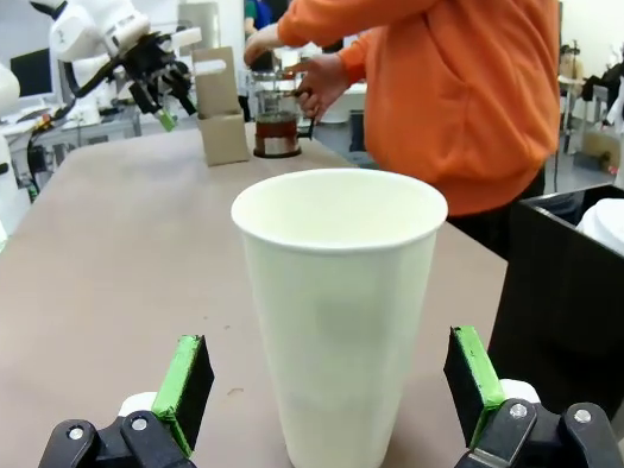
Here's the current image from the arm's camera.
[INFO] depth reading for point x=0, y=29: 4.716 metres
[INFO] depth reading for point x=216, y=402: 0.284 metres
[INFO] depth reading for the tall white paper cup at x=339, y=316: 0.154 metres
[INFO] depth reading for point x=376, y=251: 0.143 metres
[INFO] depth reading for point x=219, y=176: 0.751 metres
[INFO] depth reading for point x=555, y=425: 0.085 metres
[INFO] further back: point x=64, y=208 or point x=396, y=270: Point x=64, y=208
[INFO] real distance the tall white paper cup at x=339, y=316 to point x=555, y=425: 0.086 metres
